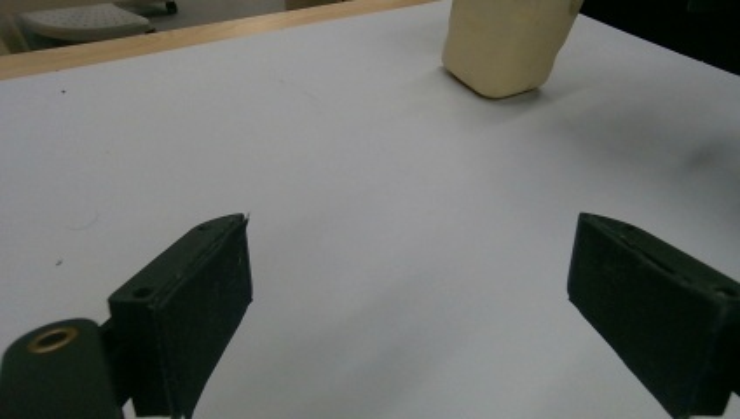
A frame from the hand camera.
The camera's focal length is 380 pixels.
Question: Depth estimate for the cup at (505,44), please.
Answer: Around 0.292 m.

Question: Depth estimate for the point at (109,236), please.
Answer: Around 0.204 m.

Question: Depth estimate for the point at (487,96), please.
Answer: Around 0.329 m.

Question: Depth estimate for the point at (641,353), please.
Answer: Around 0.074 m.

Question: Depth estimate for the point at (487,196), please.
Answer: Around 0.249 m.

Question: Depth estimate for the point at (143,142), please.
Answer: Around 0.259 m.

